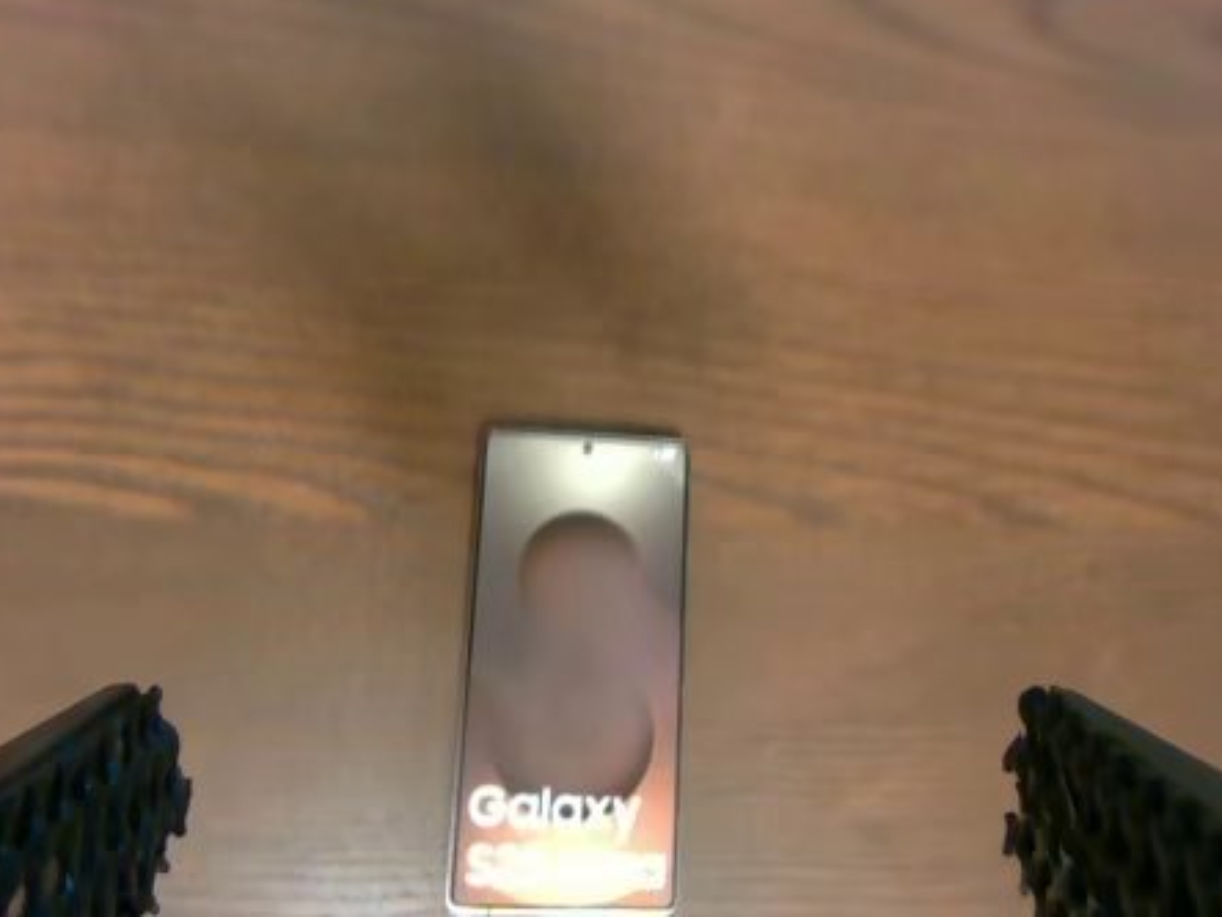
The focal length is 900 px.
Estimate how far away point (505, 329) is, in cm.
34.8
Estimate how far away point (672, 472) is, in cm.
33.4
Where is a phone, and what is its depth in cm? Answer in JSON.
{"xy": [562, 824], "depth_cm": 30.4}
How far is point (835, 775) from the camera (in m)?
0.330
